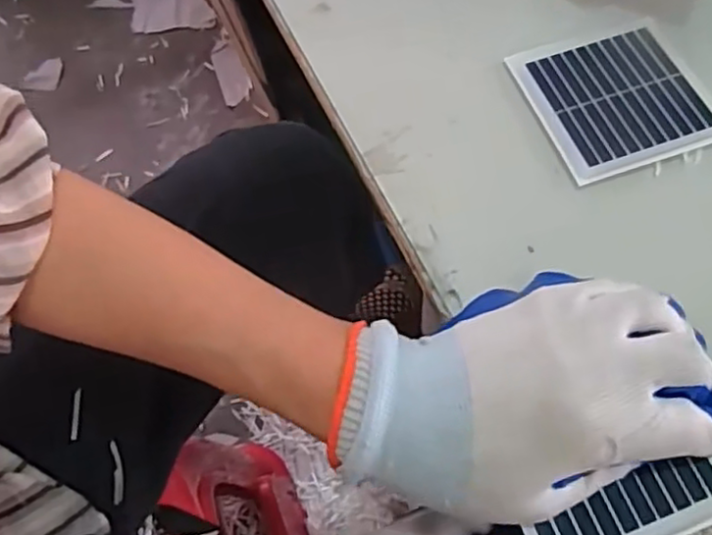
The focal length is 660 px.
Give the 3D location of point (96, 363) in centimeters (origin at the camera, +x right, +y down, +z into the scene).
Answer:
(-15.5, 5.6, 41.1)

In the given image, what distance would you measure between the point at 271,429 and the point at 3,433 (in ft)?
2.26

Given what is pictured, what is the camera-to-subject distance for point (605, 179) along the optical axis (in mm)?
334

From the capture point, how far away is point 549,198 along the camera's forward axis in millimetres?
334

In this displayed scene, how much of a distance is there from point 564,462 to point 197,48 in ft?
4.58

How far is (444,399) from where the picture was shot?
248 mm

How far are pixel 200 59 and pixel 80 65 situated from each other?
26.3 cm

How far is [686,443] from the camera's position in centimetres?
24.4

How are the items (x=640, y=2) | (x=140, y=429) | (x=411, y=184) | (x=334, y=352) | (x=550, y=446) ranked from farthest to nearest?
1. (x=140, y=429)
2. (x=640, y=2)
3. (x=411, y=184)
4. (x=334, y=352)
5. (x=550, y=446)

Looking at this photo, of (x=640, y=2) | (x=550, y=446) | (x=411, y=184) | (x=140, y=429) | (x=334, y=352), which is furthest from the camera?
(x=140, y=429)

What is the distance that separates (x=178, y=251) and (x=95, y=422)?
182 millimetres

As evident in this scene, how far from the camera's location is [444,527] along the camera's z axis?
0.31m

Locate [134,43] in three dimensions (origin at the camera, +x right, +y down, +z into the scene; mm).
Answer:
(-496, -509, 1472)

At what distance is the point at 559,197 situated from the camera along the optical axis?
0.33m

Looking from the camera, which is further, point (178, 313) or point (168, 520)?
point (168, 520)

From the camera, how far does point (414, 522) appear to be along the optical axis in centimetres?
32.1

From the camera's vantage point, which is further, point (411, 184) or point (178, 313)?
point (411, 184)

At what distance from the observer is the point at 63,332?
30.0 cm

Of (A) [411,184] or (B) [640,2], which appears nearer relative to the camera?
(A) [411,184]

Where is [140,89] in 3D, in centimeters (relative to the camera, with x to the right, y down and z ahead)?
(-46.0, -38.6, 141.0)

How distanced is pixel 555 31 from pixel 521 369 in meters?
0.23

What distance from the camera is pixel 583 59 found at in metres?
0.37

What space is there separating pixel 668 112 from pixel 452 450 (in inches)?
9.01
